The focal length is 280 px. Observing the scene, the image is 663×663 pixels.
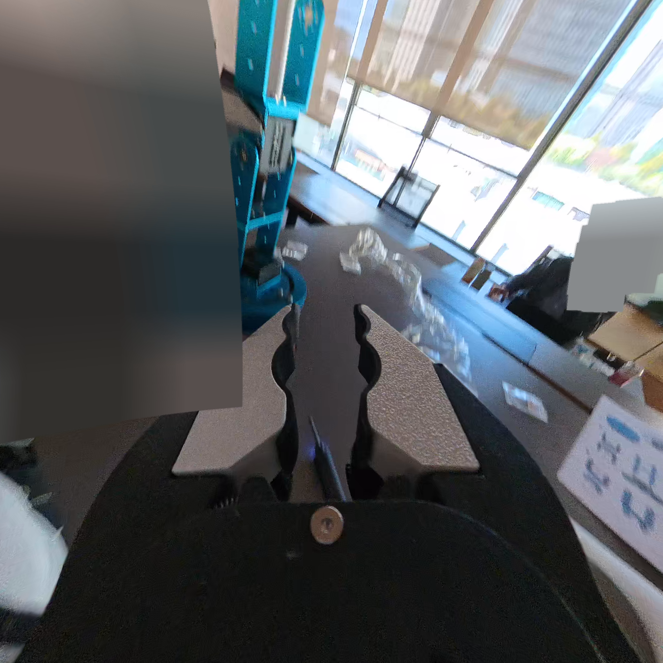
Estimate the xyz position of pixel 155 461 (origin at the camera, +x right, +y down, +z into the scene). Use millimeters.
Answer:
(-41, 30, 64)

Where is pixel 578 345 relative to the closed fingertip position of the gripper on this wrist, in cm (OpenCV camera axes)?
(129.2, 8.4, 130.0)

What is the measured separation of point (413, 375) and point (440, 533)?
4.6 centimetres

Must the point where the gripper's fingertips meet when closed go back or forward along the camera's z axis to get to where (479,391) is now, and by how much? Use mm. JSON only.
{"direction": "forward", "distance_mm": 251}

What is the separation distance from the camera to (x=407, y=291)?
0.558 meters

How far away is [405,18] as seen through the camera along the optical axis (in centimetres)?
302.0

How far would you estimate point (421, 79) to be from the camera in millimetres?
3123

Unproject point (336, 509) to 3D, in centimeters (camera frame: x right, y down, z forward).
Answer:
(0.1, 3.4, 5.2)

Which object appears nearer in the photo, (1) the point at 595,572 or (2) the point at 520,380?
(1) the point at 595,572

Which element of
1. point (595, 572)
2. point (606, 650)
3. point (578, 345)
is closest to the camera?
point (606, 650)

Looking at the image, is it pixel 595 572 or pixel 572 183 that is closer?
pixel 595 572

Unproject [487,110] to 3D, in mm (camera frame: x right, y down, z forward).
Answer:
(1595, -2265, 2853)

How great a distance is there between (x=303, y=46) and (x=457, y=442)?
27.4 cm

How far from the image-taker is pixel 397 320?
47.2 centimetres

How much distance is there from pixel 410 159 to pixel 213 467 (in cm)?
421.6

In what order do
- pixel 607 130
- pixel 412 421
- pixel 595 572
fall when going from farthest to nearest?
pixel 607 130 > pixel 595 572 > pixel 412 421

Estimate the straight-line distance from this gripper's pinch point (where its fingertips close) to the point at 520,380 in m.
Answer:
0.444

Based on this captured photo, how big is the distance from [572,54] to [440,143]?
1.178 metres

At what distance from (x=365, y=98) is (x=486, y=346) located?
4352mm

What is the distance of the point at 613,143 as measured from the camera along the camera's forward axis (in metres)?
2.377

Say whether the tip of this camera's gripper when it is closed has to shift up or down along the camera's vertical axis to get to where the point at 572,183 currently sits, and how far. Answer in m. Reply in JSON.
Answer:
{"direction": "up", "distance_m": 1.384}

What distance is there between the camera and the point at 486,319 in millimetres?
582

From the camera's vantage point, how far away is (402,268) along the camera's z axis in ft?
2.015

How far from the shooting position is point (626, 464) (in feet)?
1.249

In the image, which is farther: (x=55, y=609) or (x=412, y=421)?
(x=412, y=421)

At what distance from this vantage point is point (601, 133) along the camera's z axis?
7.882 ft

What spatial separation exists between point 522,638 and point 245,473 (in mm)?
54
